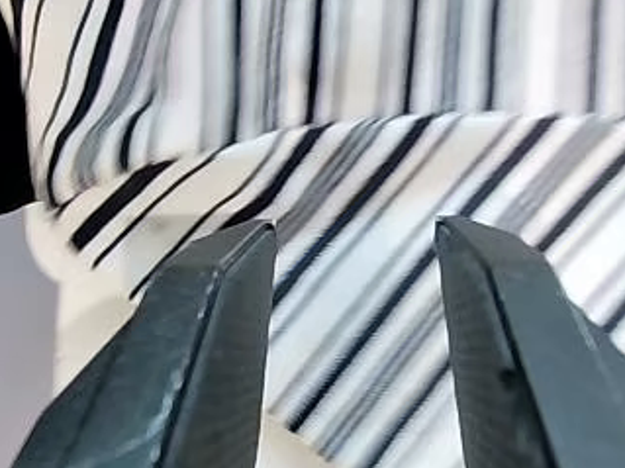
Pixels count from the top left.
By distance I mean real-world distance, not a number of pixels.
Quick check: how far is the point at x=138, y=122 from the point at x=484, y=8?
About 9.0 centimetres

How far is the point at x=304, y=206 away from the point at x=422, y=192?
About 2.7 centimetres

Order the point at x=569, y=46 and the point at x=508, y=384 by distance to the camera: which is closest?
The point at x=508, y=384

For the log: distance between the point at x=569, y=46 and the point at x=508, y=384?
About 10.0 centimetres

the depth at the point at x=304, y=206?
About 13.7 centimetres

